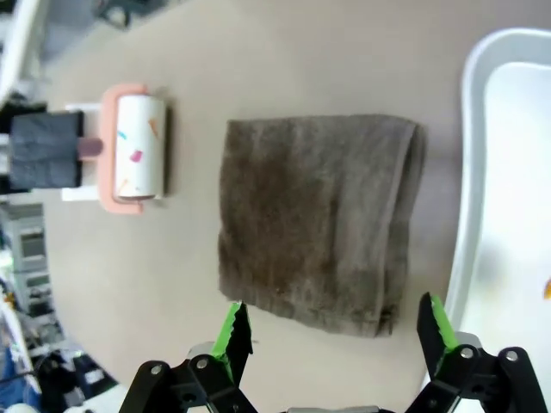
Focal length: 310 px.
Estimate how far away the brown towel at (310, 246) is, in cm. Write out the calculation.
Physical size ~ 15.5 cm
Opposite edges: (299, 322), (330, 116)
Apparent size = sqrt((330 - 299)**2 + (322 - 116)**2) = 208 px
Depth = focal length * physical size / apparent size = 310 * 15.5 / 208 = 23.1 cm
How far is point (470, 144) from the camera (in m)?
0.153
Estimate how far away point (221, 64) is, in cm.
27.6
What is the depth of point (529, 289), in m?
0.155
